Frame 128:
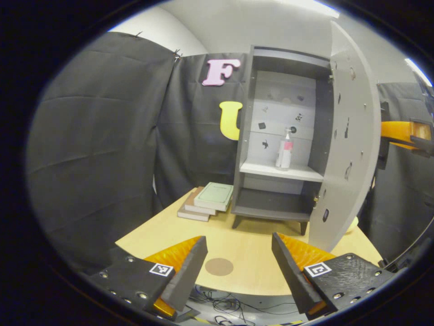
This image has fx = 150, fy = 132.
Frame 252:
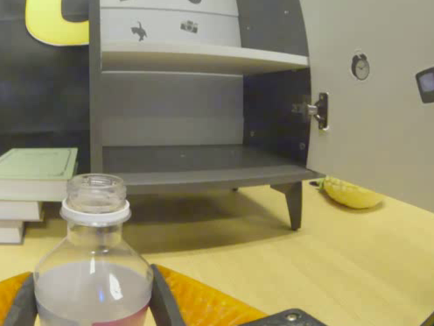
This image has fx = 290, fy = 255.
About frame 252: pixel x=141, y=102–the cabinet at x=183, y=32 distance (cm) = 23.1
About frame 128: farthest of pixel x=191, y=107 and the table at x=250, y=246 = pixel x=191, y=107
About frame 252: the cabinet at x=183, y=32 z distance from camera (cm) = 62.6
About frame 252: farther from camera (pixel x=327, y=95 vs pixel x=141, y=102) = pixel x=141, y=102
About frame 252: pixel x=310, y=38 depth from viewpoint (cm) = 43.8
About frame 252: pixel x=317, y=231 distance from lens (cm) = 54.1
